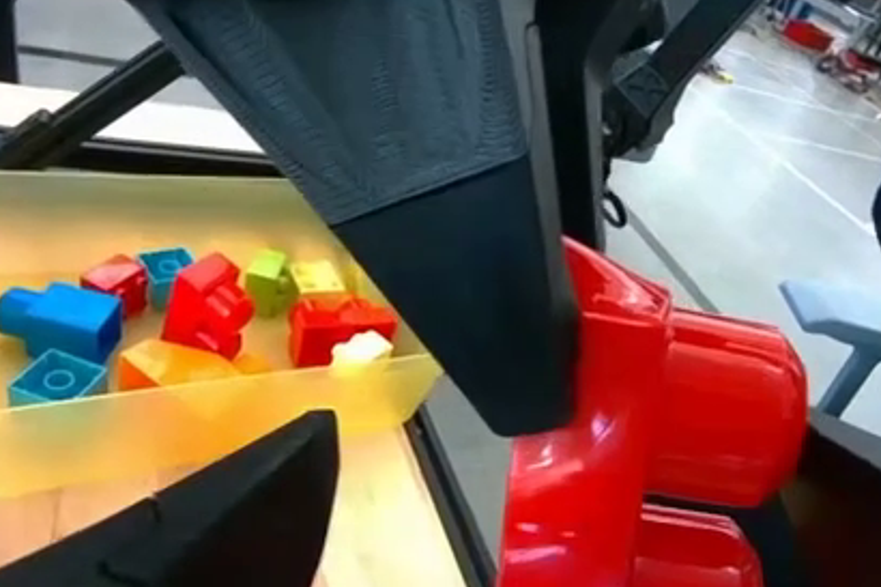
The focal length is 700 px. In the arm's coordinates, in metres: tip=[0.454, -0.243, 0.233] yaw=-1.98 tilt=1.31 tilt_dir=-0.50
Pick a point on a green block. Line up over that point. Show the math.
Green block: at (269, 287)
Where the gripper would land: (562, 435)
Offset right in the image: about -0.096 m
Offset up in the image: about 0.301 m
Image right, in the arm's axes = (cos(yaw), sin(yaw)) = (cos(-1.98), sin(-1.98)) = (-0.398, -0.917)
Image up, in the arm's axes = (-sin(yaw), cos(yaw)) = (0.917, -0.398)
Move = offset right * image right + offset up * image up = -0.096 * (-0.398, -0.917) + 0.301 * (0.917, -0.398) = (0.314, -0.032) m
Target = tip + move = (0.454, -0.243) + (0.314, -0.032) = (0.768, -0.275) m
Distance to move = sqrt(0.314^2 + (-0.032)^2) = 0.316 m
Lined up to begin with (within 0.02 m)? 0.316 >= 0.02, so no
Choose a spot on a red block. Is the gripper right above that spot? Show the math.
Red block: at (207, 299)
Where the gripper would land: (562, 435)
Offset right in the image: about -0.117 m
Offset up in the image: about 0.238 m
Image right, in the arm's axes = (cos(yaw), sin(yaw)) = (cos(-1.98), sin(-1.98)) = (-0.398, -0.917)
Image up, in the arm's axes = (-sin(yaw), cos(yaw)) = (0.917, -0.398)
Move = offset right * image right + offset up * image up = -0.117 * (-0.398, -0.917) + 0.238 * (0.917, -0.398) = (0.265, 0.013) m
Target = tip + move = (0.454, -0.243) + (0.265, 0.013) = (0.719, -0.230) m
Distance to move = sqrt(0.265^2 + 0.013^2) = 0.265 m
Lined up (within 0.02 m)? 0.265 >= 0.02, so no
